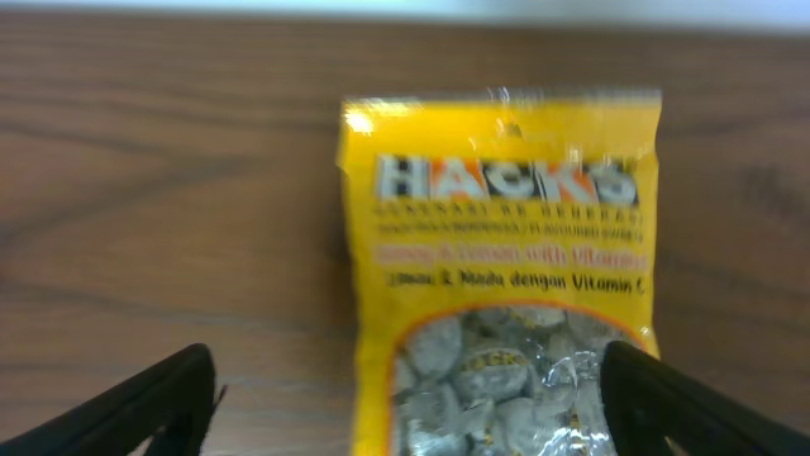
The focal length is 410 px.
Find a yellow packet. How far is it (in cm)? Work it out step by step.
Location: (501, 181)
Edges: (356, 272), (652, 272)
Span in the image = 652 - 356 = 296 px
Real span ≈ 9.5 cm
Distance from the camera = focal length * real span / span in the image = 410 * 9.5 / 296 = 13.2 cm
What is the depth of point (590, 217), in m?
0.13
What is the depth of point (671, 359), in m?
0.15
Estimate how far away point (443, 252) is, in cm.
12.6
